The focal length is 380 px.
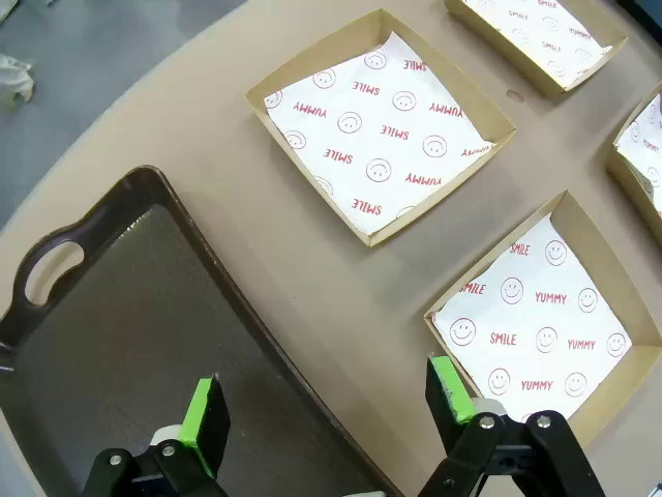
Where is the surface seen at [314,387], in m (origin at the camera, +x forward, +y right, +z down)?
(0.239, -0.010, 0.089)

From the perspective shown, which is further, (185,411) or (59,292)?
(59,292)

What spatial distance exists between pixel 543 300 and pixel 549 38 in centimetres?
23.4

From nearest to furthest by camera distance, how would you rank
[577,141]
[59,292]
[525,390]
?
[525,390]
[577,141]
[59,292]

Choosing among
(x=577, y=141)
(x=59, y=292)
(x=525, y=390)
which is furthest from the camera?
(x=59, y=292)

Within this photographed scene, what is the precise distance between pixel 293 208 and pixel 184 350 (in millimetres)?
128

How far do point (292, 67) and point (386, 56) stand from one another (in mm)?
76

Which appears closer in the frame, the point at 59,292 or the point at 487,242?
the point at 487,242

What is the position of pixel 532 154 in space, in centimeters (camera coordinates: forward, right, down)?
(24.8, 15.2, -7.4)

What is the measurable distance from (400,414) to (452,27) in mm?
311

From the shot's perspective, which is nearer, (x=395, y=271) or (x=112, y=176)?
(x=395, y=271)

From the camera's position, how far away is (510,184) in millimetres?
246

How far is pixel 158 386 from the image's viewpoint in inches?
9.67

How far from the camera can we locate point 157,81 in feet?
0.97

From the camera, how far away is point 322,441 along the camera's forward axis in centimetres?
22.8

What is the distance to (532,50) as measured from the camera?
0.26 metres

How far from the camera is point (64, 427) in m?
0.25

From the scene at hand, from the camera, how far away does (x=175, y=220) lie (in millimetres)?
264

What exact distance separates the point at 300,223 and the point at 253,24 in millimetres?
199

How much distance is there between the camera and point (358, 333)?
0.24 metres

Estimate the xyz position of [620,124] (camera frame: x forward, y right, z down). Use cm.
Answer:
(24.3, 25.3, -11.2)

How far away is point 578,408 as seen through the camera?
0.21 meters
